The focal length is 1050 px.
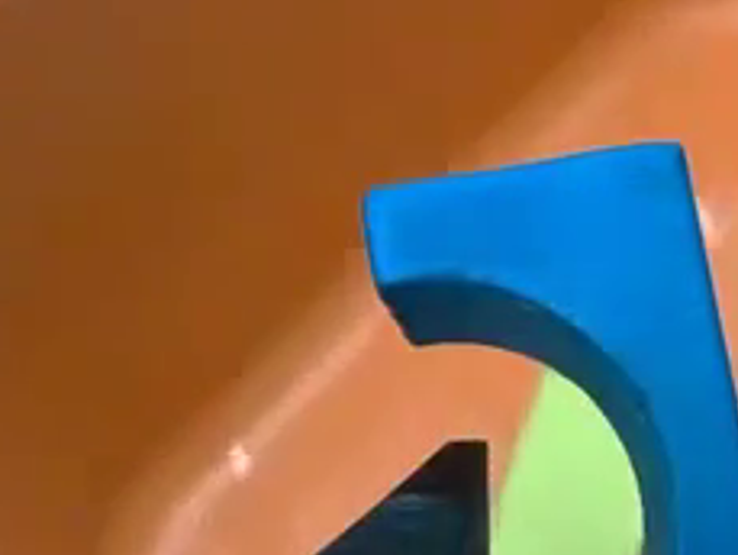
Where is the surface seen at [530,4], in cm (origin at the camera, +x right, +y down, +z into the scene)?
(4.0, -6.6, 25.4)

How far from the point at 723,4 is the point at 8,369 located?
198 mm

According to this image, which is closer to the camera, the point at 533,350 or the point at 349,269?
the point at 533,350

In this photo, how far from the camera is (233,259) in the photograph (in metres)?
0.23

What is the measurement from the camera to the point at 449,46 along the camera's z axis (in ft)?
0.80

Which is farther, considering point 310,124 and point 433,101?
point 433,101

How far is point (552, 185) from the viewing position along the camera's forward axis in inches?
4.05

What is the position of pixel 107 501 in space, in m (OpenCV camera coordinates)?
(-0.056, 0.050, 0.237)

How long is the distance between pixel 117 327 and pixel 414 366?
2.67 inches

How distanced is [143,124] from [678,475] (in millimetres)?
139

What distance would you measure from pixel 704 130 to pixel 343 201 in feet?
0.31

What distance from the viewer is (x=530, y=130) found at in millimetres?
271

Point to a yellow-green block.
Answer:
(559, 553)

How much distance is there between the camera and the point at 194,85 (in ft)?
0.67

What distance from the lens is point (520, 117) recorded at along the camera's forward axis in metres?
0.27

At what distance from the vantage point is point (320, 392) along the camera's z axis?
0.820 ft

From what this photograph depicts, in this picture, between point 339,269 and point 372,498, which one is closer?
point 372,498

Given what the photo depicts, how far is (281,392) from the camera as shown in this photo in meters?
0.25
